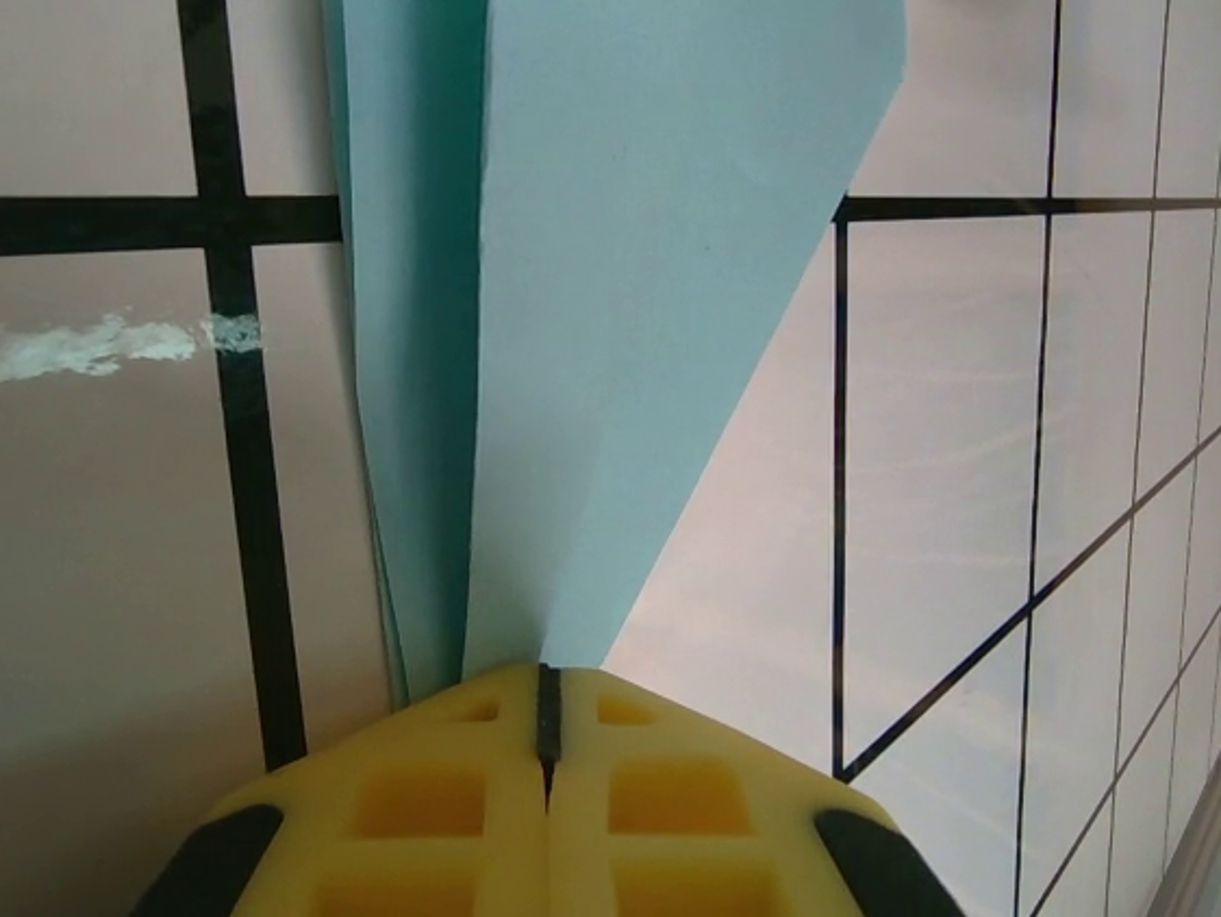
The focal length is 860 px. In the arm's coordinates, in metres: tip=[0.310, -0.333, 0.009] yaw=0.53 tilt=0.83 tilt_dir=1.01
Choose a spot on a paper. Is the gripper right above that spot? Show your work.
Paper: pixel (696, 64)
Going straight down, the gripper lands at: (521, 701)
Error right in the image ~ 0.026 m
Error up in the image ~ 0.074 m
Image right, in the arm's axes = (cos(yaw), sin(yaw)) = (cos(0.53), sin(0.53)) = (0.863, 0.506)
Image up, in the arm's axes = (-sin(yaw), cos(yaw)) = (-0.506, 0.863)
Move = error right * image right + error up * image up = 0.026 * (0.863, 0.506) + 0.074 * (-0.506, 0.863) = (-0.015, 0.077) m
Target = tip + move = (0.310, -0.333) + (-0.015, 0.077) = (0.295, -0.256) m
Length of the move = sqrt((-0.015)**2 + 0.077**2) = 0.078 m
Lined up (within 0.02 m)? 0.078 >= 0.02, so no
